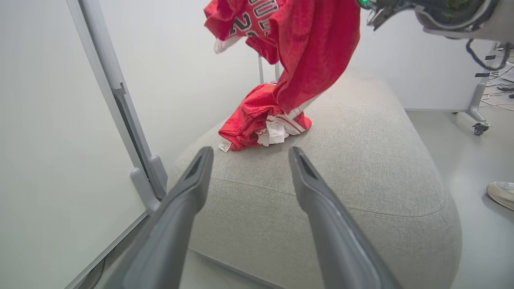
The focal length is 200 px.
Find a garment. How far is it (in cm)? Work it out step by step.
Position in the image: (258, 125)
Opposite edges: (240, 103), (278, 143)
Span in pixels = sqrt((278 - 240)^2 + (143 - 103)^2) = 55 px
Real span: about 10.3 cm
Distance = focal length * real span / span in pixels = 200 * 10.3 / 55 = 37.5 cm
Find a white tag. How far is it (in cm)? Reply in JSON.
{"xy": [225, 143], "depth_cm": 42.6}
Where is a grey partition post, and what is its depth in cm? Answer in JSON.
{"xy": [104, 47], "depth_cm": 51.5}
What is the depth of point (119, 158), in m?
0.582
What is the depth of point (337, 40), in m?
0.215
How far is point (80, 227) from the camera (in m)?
0.495
